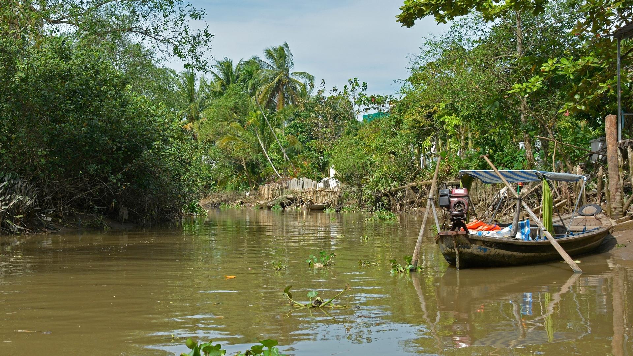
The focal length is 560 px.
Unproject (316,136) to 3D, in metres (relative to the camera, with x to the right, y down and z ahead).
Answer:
(-0.01, -2.64, 35.22)

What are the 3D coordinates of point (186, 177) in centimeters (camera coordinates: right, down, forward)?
(-454, -1, 1950)

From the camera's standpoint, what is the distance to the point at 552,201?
30.0 feet

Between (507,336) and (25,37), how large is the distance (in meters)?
12.7

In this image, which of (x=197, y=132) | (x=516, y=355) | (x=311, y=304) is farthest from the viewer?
(x=197, y=132)

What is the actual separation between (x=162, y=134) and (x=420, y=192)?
1029 cm

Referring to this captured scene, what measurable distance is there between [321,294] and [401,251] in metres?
4.42

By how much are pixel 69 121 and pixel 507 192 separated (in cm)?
1106

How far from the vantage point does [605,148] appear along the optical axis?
509 inches

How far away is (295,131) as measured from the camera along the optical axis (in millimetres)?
37469

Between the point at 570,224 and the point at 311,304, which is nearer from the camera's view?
the point at 311,304

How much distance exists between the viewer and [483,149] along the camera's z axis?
61.7 feet

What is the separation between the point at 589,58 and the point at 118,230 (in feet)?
41.3

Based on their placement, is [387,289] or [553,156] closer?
[387,289]

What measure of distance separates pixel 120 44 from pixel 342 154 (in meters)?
11.4

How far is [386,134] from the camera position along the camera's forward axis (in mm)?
25016

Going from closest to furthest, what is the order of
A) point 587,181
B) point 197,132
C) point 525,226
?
point 525,226
point 587,181
point 197,132

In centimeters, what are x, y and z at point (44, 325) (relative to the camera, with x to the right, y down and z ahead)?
(-243, 131, 498)

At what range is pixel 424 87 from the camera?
69.8 ft

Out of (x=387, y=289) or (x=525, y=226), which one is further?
(x=525, y=226)

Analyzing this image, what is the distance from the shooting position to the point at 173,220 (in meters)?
20.0

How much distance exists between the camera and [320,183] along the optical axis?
31734 millimetres

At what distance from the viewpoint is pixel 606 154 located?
11922 millimetres
